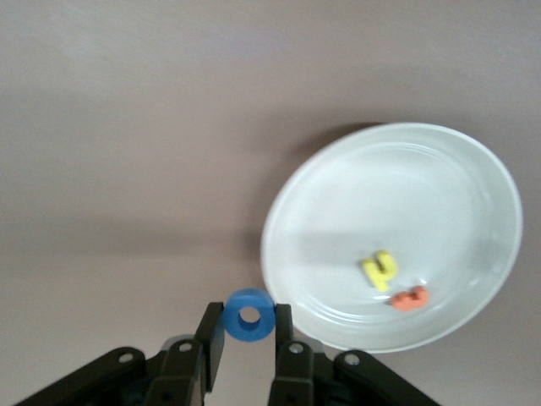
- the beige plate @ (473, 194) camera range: 25.1 cm
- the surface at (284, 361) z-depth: 11.0 cm
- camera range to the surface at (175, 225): 26.8 cm
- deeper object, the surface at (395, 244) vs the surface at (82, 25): the surface at (395, 244)
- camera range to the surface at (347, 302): 29.0 cm
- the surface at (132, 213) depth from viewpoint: 26.4 cm
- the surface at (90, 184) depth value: 25.5 cm
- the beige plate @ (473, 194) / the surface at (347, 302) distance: 13.5 cm
